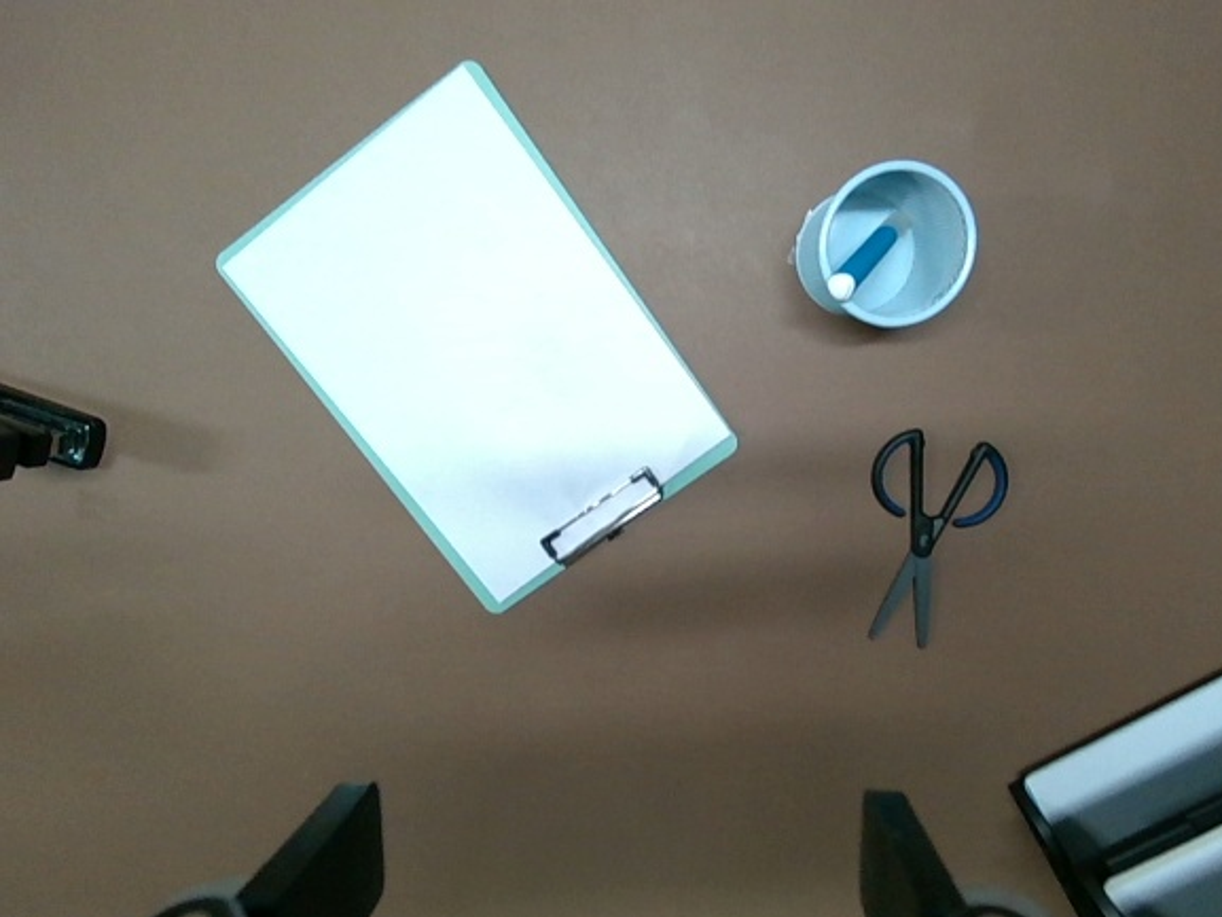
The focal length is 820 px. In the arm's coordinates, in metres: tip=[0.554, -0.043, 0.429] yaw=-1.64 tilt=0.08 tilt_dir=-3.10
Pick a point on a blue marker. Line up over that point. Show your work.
Blue marker: at (869, 255)
Spot straight below the gripper: (656, 481)
Error right in the picture ≈ 0.134 m
Error up in the picture ≈ 0.147 m
Picture right, in the arm's axes = (cos(yaw), sin(yaw)) = (cos(-1.64), sin(-1.64)) = (-0.069, -0.998)
Picture up, in the arm's axes = (-sin(yaw), cos(yaw)) = (0.998, -0.069)
Move = error right × picture right + error up × picture up = 0.134 × (-0.069, -0.998) + 0.147 × (0.998, -0.069) = (0.137, -0.144) m
Goal = tip + move = (0.554, -0.043) + (0.137, -0.144) = (0.691, -0.187) m
Length of the move = √(0.137² + (-0.144)²) = 0.199 m
Lined up before the move (within 0.02 m)? 0.199 ≥ 0.02, so no
